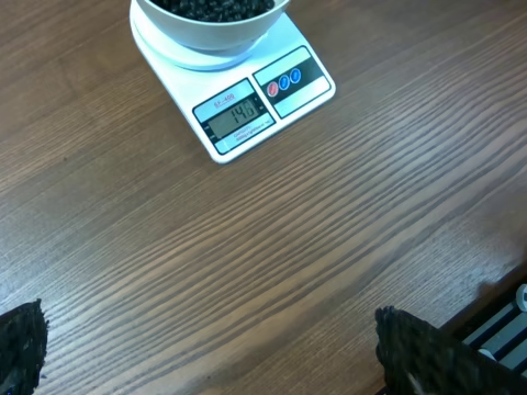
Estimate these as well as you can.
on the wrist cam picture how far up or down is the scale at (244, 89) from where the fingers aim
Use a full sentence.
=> In the end effector frame, the vertical misalignment between the approach axis and the scale is 1.4 cm up.
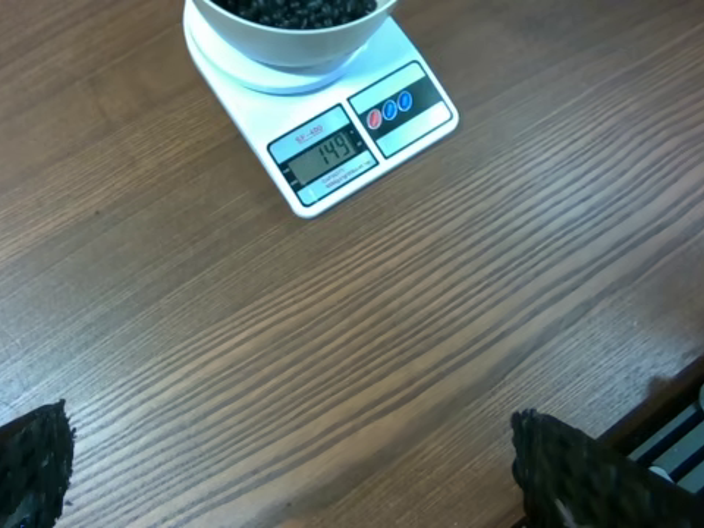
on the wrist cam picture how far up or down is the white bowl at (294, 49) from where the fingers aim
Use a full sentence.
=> In the end effector frame, the vertical misalignment between the approach axis and the white bowl is 6.3 cm up.
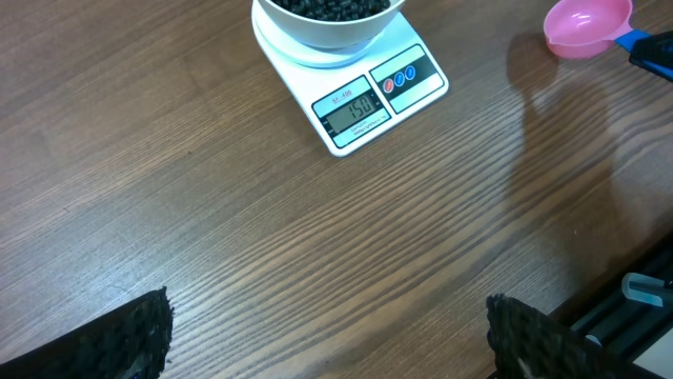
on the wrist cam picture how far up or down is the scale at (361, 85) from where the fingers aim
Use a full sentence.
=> In the end effector frame, the vertical misalignment between the approach axis and the scale is 1.4 cm up.
